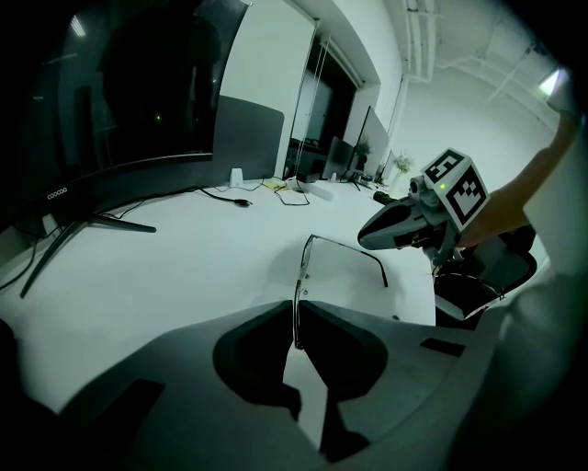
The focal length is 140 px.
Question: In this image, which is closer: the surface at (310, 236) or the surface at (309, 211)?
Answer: the surface at (310, 236)

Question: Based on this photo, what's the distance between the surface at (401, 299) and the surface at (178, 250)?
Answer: 14.6in

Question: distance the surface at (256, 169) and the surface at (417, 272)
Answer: 22.1in

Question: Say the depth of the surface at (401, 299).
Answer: 7.4in

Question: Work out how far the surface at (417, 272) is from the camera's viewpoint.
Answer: 10.1in

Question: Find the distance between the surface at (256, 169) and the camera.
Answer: 17.8in

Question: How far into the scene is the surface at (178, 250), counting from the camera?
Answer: 7.0in

